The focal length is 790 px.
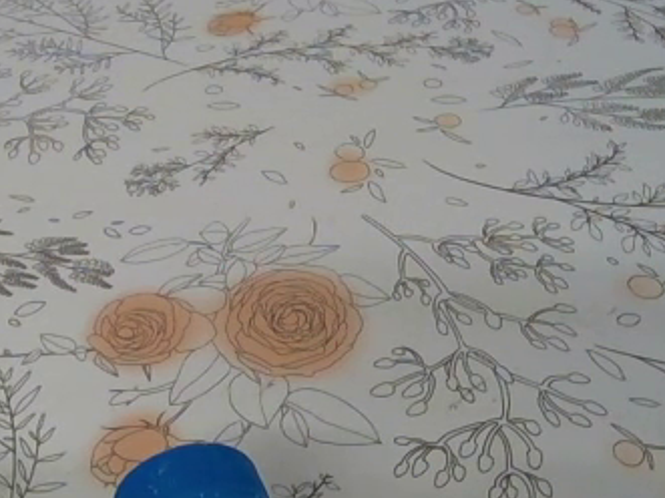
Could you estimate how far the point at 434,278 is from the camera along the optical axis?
22.8 centimetres

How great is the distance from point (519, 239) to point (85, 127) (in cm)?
15.5

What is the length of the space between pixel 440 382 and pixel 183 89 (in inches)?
6.16

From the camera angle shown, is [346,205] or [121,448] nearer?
[121,448]

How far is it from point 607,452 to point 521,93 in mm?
145

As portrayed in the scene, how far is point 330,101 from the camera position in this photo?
29.0 centimetres

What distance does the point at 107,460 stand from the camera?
0.603 feet

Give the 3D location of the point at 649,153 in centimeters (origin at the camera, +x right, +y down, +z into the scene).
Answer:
(10.0, -3.0, 26.7)

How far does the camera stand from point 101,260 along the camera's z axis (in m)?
0.233

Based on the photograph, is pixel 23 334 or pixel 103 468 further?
pixel 23 334

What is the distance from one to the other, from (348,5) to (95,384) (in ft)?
0.673

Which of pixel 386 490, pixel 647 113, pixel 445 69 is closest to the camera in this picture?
pixel 386 490

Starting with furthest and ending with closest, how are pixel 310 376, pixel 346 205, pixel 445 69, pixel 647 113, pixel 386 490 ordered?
pixel 445 69 → pixel 647 113 → pixel 346 205 → pixel 310 376 → pixel 386 490

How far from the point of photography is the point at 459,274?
0.228 meters

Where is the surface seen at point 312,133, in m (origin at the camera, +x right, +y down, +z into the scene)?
(-0.007, -0.039, 0.276)

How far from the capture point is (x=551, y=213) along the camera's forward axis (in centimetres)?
24.6

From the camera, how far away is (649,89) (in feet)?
0.958

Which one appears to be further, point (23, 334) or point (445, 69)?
point (445, 69)

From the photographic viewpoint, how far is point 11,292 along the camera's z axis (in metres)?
0.224

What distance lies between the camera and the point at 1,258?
9.19 inches

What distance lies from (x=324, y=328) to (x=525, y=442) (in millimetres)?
59

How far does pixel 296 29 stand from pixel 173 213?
0.377 feet

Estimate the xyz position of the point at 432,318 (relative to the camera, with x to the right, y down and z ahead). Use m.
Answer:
(0.027, 0.019, 0.217)
